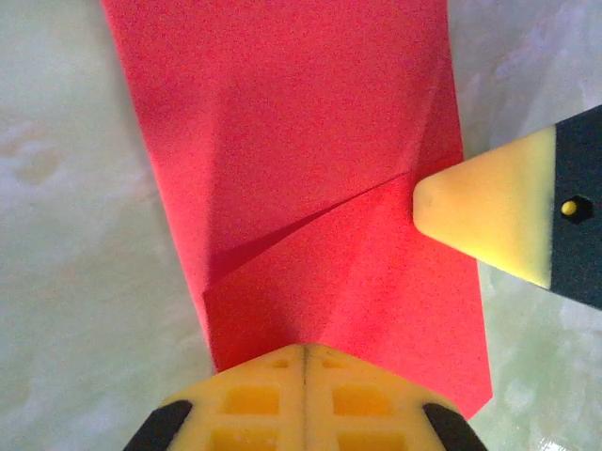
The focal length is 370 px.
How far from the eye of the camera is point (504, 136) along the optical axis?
13.7 centimetres

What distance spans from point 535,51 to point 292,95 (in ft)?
0.380

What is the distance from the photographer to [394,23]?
0.339 feet

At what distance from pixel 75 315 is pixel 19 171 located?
0.027m

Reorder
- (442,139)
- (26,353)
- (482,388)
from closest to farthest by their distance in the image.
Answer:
1. (26,353)
2. (442,139)
3. (482,388)

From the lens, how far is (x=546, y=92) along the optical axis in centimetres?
15.1

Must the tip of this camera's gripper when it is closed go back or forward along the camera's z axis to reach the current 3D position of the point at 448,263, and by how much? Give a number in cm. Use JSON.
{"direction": "forward", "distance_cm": 2.9}

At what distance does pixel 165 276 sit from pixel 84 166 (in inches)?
1.03

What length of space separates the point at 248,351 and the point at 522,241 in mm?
68

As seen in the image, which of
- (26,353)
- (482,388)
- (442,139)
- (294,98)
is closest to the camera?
(26,353)

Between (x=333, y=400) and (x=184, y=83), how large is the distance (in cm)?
6.9

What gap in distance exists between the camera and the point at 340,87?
3.75 inches

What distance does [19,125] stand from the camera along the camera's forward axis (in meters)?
0.062

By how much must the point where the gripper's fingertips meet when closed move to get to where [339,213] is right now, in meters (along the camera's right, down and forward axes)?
(0.009, -0.033, 0.003)

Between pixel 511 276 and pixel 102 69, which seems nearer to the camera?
pixel 102 69

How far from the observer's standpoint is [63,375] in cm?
6.8

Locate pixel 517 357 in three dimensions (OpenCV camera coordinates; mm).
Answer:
(93, 57, 156)

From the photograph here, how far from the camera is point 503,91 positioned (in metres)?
0.134

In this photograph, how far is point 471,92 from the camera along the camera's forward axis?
12.5 cm

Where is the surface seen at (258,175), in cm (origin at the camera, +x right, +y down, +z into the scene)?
(-1.0, -1.1, 8.5)

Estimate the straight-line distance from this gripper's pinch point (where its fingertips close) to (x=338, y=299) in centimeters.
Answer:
1.4

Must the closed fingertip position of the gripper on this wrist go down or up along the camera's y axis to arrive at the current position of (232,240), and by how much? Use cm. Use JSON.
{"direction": "up", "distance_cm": 2.6}

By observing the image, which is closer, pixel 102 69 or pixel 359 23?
pixel 102 69

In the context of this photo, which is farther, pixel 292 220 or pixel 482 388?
pixel 482 388

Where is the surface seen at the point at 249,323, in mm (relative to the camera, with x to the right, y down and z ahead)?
(-12, 23, 87)

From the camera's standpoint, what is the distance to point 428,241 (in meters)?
0.118

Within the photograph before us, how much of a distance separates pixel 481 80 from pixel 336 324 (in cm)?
9.7
